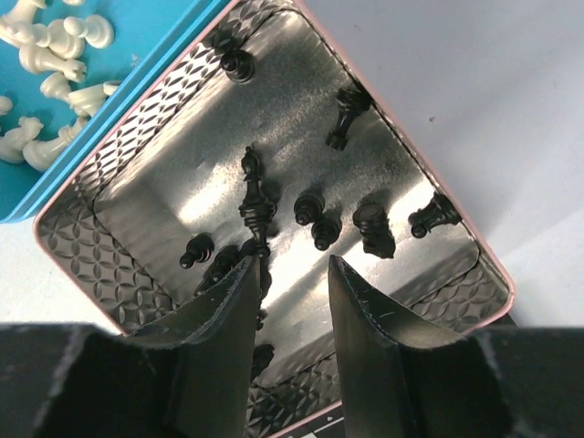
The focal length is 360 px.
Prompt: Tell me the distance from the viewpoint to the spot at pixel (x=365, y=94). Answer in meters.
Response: ~0.168 meters

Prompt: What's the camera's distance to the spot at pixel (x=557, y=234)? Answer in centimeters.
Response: ~18.6 centimeters

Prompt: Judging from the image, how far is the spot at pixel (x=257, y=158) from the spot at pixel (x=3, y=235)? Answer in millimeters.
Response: ~191 millimeters

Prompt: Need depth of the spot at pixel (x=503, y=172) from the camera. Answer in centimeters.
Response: ~18.1 centimeters

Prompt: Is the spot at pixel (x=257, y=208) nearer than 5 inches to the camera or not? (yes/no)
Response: no

